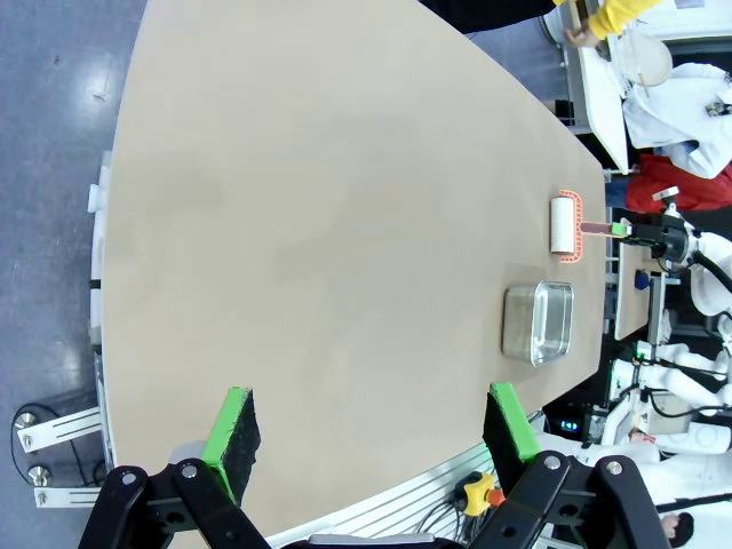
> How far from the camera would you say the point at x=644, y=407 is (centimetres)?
230.8 centimetres or so.
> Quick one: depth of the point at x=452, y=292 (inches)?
The point at x=452, y=292 sits about 19.8 inches away.
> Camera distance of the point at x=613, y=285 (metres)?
Its depth is about 1.832 metres.
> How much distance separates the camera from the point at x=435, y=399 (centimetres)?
The camera is 48.7 centimetres from the point at x=435, y=399.
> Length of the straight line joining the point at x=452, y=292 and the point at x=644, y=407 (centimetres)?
It comes to 270.2 centimetres.
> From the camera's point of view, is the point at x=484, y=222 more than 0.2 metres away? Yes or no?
Yes
